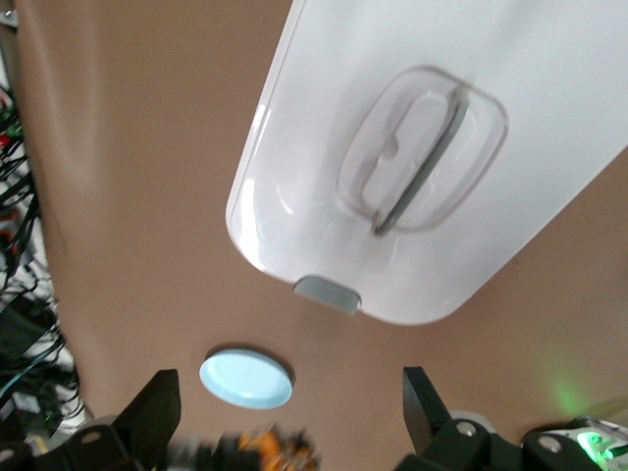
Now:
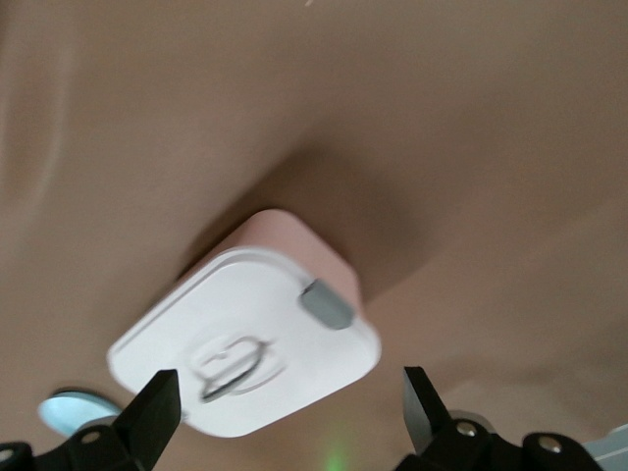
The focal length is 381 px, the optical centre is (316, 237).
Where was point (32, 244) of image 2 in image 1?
[120, 157]
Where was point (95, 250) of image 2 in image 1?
[184, 134]
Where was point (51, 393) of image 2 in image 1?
[206, 357]
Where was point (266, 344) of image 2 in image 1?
[462, 87]
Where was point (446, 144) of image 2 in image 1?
out of view
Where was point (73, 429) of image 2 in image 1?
[239, 395]
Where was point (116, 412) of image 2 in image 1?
[276, 364]
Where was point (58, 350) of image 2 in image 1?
[193, 299]
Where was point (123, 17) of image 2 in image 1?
out of view
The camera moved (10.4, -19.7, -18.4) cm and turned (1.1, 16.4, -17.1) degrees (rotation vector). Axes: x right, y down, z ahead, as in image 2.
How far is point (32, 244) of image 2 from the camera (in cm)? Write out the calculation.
Same point in image 1: (120, 157)
Lens distortion: small
Corrected for the turn = (120, 157) rotated by (-1.1, -16.4, 17.1) degrees = (-1, 65)
Disparity in y = 65 - 244 = -179 px
Pixels from centre = 65 - 237 = -172 px
Depth = (focal length · move down - pixels from centre · move ahead) / disparity = (381 · (-19.7) - (-172) · (-18.4)) / (-179) = (-7505.7 - 3164.8) / (-179) = -10670.5 / (-179) = 59.6 cm
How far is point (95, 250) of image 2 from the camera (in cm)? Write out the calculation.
Same point in image 1: (184, 134)
Lens distortion: small
Corrected for the turn = (184, 134) rotated by (-1.1, -16.4, 17.1) degrees = (91, 71)
Disparity in y = 71 - 250 = -179 px
Pixels from centre = 71 - 237 = -166 px
Depth = (focal length · move down - pixels from centre · move ahead) / disparity = (381 · (-19.7) - (-166) · (-18.4)) / (-179) = (-7505.7 - 3054.4) / (-179) = -10560.1 / (-179) = 59.0 cm
